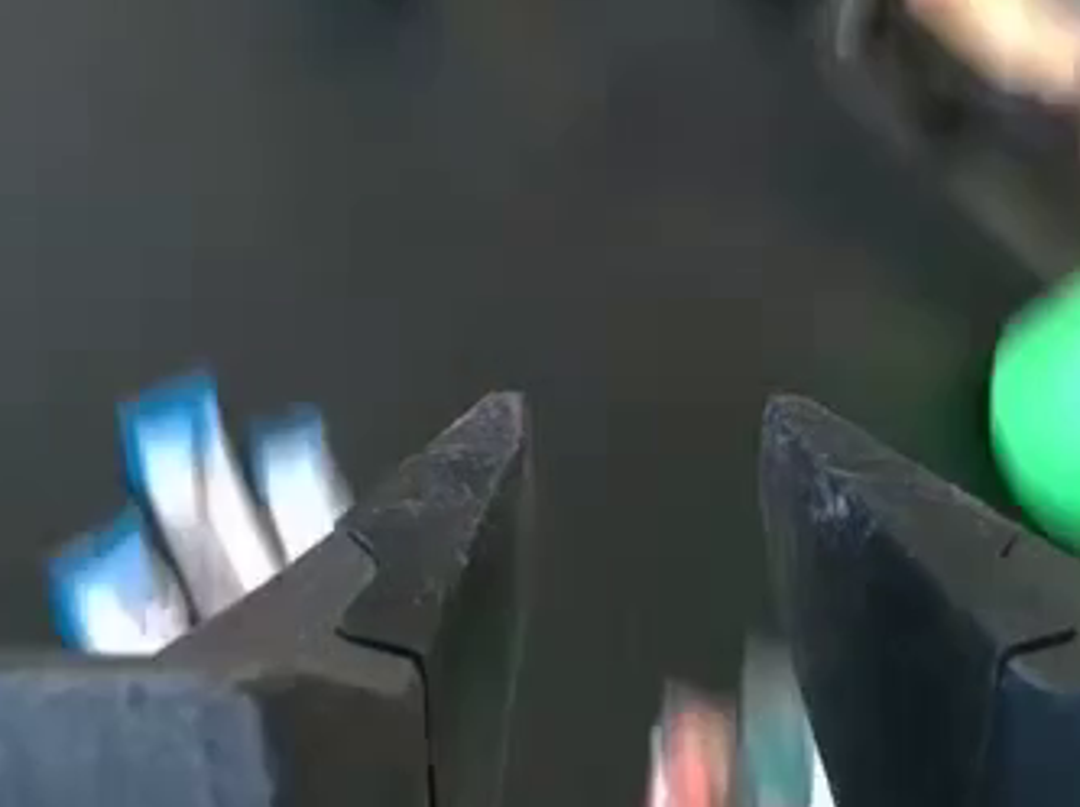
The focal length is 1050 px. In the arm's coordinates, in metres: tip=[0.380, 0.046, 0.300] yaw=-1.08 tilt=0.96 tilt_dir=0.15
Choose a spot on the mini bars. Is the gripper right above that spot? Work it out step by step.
Mini bars: pixel (183, 500)
Where the gripper would land: (204, 747)
Offset right in the picture: about -0.022 m
Offset up in the picture: about 0.080 m
Picture right, in the arm's axes = (cos(yaw), sin(yaw)) = (cos(-1.08), sin(-1.08)) = (0.471, -0.882)
Picture up, in the arm's axes = (-sin(yaw), cos(yaw)) = (0.882, 0.471)
Move = offset right * picture right + offset up * picture up = -0.022 * (0.471, -0.882) + 0.080 * (0.882, 0.471) = (0.060, 0.057) m
Goal = tip + move = (0.380, 0.046) + (0.060, 0.057) = (0.440, 0.103) m
Distance to move = sqrt(0.060^2 + 0.057^2) = 0.083 m
Lined up (within 0.02 m)? 0.083 >= 0.02, so no
